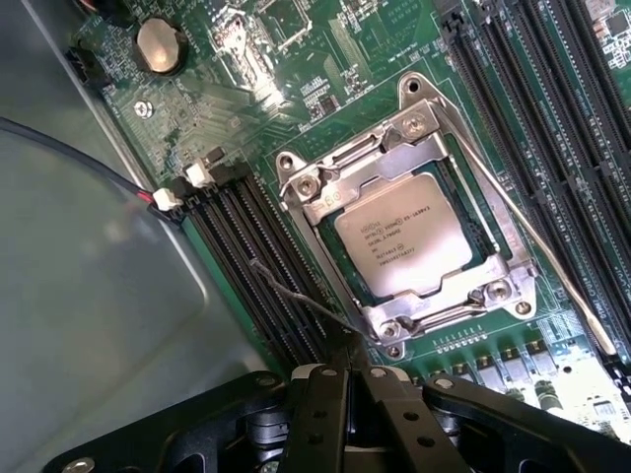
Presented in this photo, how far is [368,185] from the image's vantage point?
14.9 cm

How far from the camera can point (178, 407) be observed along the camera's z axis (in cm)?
9.2

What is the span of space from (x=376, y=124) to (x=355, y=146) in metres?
0.01

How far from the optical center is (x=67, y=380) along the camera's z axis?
0.12m

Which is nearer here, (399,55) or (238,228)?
(399,55)

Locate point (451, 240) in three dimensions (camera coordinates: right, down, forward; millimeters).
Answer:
(51, 0, 145)

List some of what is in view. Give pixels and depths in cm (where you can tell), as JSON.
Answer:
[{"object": "thin wire lever", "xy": [299, 297]}, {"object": "cpu", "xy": [403, 236], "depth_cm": 15.0}, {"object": "metal socket bracket", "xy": [306, 181], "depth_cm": 15.6}]

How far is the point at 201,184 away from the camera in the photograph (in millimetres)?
157

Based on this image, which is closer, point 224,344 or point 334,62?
point 334,62

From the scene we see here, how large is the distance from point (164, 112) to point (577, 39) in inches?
6.21

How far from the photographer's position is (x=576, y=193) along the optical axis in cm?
13.2

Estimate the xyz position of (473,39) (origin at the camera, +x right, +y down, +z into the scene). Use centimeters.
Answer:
(5.3, -6.7, 12.8)

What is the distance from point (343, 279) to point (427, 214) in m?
0.04

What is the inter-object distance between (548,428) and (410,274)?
7.8 centimetres

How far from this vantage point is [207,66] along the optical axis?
0.522 ft

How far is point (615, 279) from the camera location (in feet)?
0.45

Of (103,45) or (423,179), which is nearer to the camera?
(423,179)

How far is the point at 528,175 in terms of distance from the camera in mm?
135
